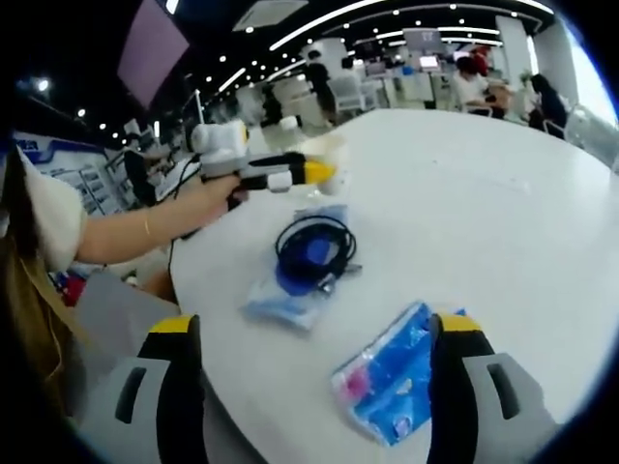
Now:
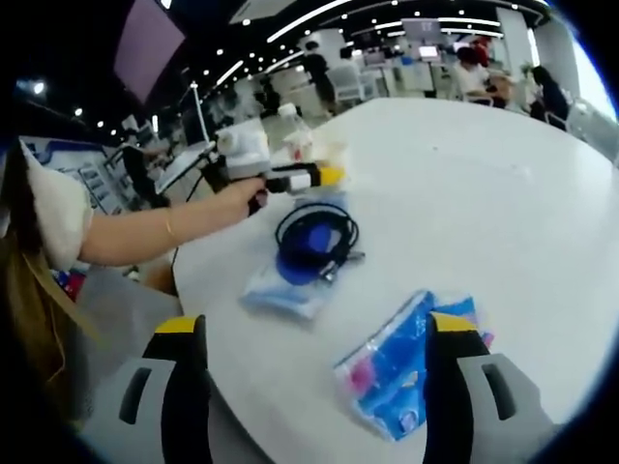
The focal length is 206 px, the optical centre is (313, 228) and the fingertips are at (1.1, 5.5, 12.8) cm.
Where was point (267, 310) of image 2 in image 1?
[266, 320]
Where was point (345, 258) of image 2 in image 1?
[343, 270]
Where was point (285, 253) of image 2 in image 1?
[284, 265]
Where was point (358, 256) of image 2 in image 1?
[355, 269]
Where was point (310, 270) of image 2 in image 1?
[309, 281]
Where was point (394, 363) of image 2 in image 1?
[388, 372]
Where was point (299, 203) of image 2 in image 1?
[298, 215]
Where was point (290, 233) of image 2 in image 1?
[289, 245]
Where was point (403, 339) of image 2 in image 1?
[398, 349]
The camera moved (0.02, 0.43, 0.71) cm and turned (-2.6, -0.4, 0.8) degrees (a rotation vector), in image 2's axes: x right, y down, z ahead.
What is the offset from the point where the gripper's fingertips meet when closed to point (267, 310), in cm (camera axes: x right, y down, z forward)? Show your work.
Same point in image 1: (266, 320)
Lens distortion: small
Without the rotation = (266, 320) rotated by (2.6, 0.4, -0.8) degrees = (270, 309)
Shift in x = 270 - 267 = 3 px, too small to triangulate
Depth by eye ≈ 24.4 cm
Right of the camera ≈ -5.9 cm
Down from the camera ≈ 10.6 cm
Offset = (right, down, depth) - fingertips = (-5.9, 10.6, 24.4) - (1.1, 5.5, 12.8) = (-7.0, 5.1, 11.6) cm
Between the fingers? no
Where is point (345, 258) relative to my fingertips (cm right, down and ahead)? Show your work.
Same point in image 1: (343, 270)
Lens distortion: small
Without the rotation = (343, 270) rotated by (2.6, 0.4, -0.8) degrees = (345, 260)
Shift in y = 260 - 258 = 2 px, too small to triangulate
Depth by eye ≈ 25.0 cm
Right of the camera ≈ 3.9 cm
Down from the camera ≈ 3.8 cm
Offset = (right, down, depth) - fingertips = (3.9, 3.8, 25.0) - (1.1, 5.5, 12.8) = (2.8, -1.7, 12.2) cm
Between the fingers? no
